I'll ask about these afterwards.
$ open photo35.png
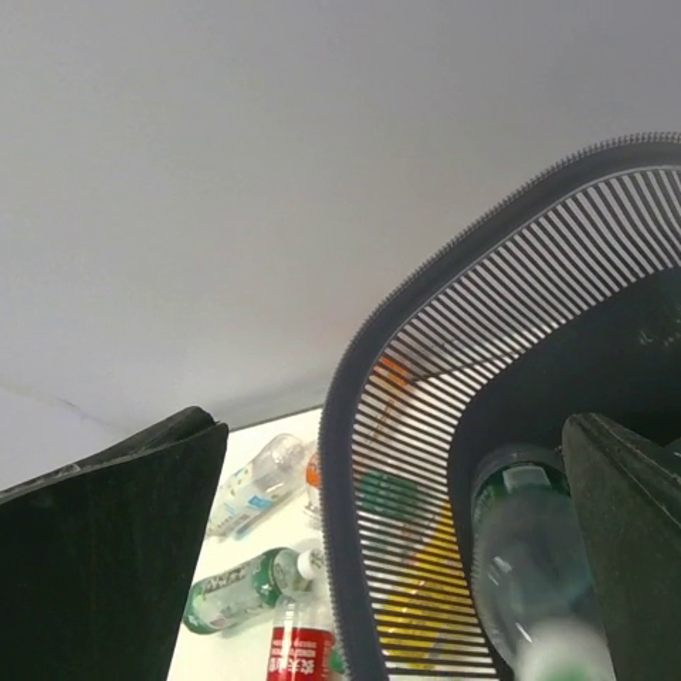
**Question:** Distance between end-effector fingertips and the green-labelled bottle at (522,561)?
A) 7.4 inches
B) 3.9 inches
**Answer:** A) 7.4 inches

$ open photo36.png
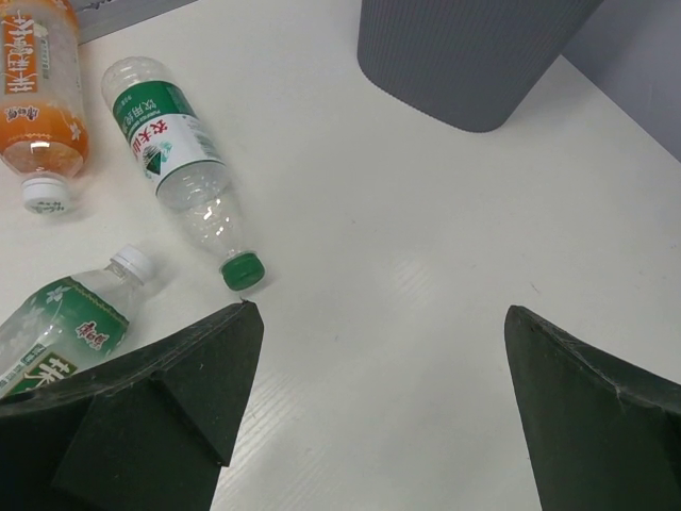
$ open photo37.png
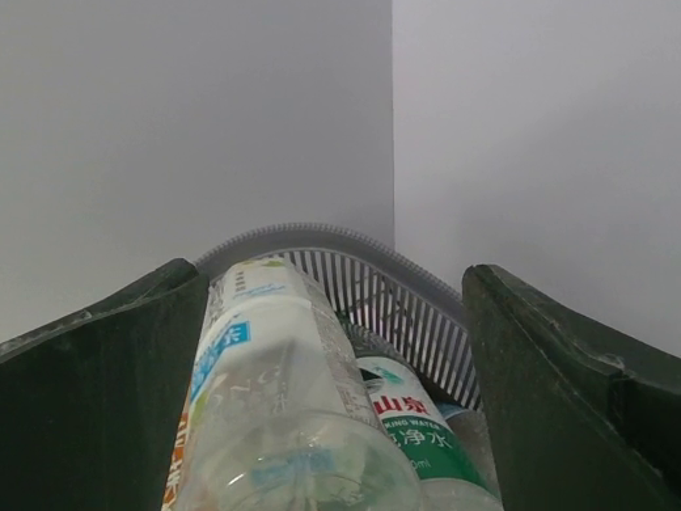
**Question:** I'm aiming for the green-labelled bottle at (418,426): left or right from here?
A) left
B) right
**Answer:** B) right

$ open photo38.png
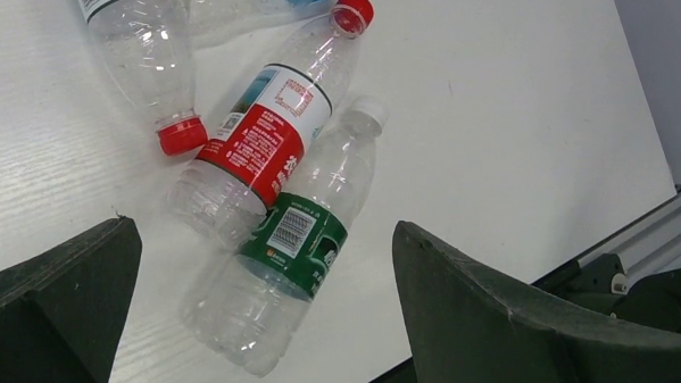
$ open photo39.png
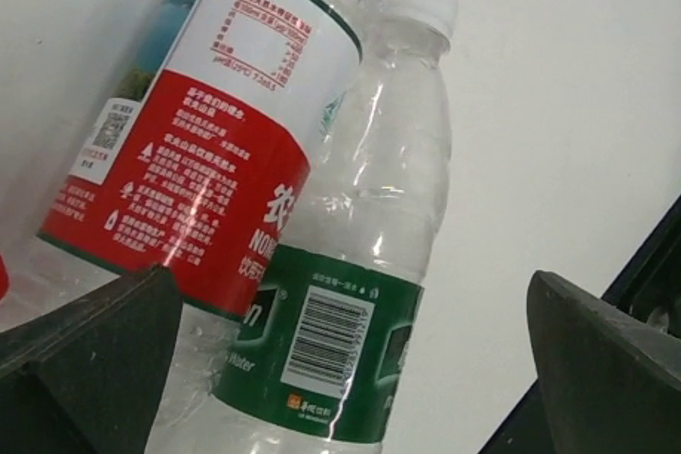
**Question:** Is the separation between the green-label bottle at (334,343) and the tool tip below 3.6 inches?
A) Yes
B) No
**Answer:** A) Yes

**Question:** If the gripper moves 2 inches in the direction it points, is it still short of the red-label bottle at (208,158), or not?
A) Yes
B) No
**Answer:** B) No

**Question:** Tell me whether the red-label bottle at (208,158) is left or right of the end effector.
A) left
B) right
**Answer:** A) left

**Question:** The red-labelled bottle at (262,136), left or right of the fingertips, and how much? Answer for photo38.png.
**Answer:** Left 0.3 inches

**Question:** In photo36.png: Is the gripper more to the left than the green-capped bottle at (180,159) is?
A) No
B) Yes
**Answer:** A) No

